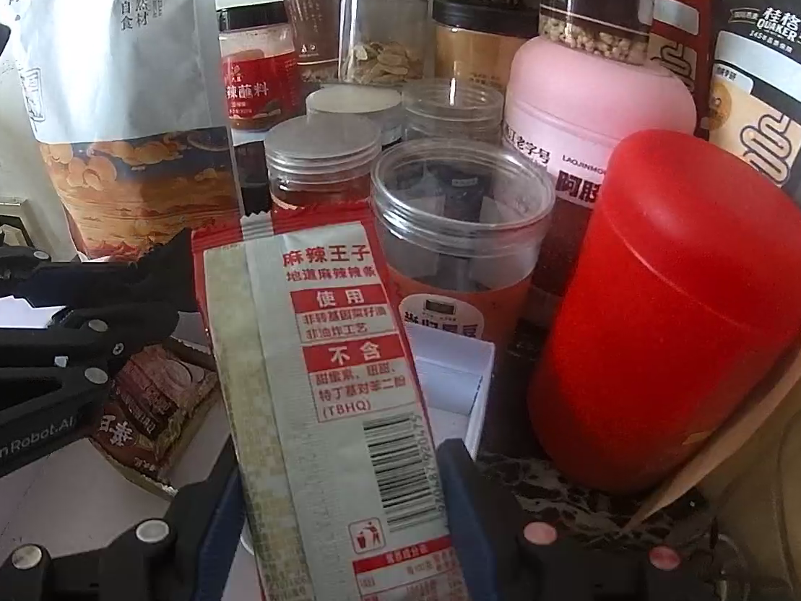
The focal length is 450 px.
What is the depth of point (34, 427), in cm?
8.6
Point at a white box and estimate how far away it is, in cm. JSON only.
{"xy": [67, 502], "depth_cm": 19.5}
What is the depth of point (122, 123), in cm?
18.5
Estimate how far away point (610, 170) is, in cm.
13.7
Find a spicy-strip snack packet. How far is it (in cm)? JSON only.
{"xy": [360, 576], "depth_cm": 9.6}
